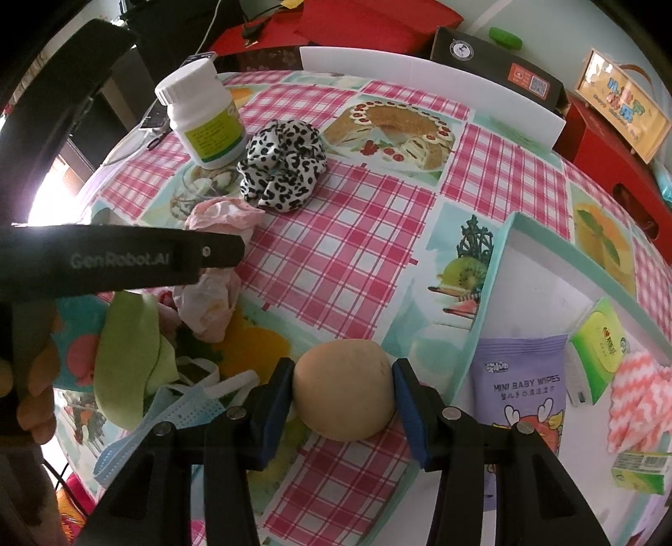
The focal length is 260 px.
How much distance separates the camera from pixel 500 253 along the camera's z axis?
0.371ft

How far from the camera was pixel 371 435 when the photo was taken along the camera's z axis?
0.106 meters

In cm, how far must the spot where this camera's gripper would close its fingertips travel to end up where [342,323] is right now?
2.4

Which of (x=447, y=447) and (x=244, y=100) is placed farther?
(x=244, y=100)

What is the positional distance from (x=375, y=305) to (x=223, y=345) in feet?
0.296

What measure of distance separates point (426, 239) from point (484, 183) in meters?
0.083

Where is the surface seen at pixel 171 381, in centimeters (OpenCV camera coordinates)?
(-8.2, 4.1, 10.1)

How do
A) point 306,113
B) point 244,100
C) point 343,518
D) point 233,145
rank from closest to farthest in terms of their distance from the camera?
point 343,518
point 233,145
point 306,113
point 244,100

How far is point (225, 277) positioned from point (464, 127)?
0.824 ft

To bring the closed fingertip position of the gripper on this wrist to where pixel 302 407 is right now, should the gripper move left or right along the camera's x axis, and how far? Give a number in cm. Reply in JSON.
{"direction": "left", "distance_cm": 1.8}

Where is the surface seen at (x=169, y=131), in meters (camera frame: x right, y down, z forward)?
(-0.234, -0.225, 0.239)

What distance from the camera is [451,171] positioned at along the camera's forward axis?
0.573 feet

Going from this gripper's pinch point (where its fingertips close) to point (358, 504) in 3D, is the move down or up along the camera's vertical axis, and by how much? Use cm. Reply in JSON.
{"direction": "down", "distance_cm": 7.2}

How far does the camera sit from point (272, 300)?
0.146 m

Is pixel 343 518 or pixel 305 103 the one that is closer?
pixel 343 518

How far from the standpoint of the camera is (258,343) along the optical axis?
0.137m

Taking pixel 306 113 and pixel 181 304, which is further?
pixel 306 113

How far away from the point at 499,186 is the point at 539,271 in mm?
78

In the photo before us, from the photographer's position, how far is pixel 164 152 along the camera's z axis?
0.731 feet

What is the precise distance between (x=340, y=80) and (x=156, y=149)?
9.80 inches

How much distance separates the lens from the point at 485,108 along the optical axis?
8.95 inches

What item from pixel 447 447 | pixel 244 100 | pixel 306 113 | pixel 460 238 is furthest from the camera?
pixel 244 100

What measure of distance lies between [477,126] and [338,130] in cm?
14.4

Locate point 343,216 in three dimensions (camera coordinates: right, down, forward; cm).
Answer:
(0.2, -5.3, 16.5)

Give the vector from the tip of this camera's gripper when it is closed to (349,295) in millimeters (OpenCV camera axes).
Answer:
(4, -37, 15)

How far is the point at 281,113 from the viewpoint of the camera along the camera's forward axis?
22.1cm

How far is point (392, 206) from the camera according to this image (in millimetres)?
166
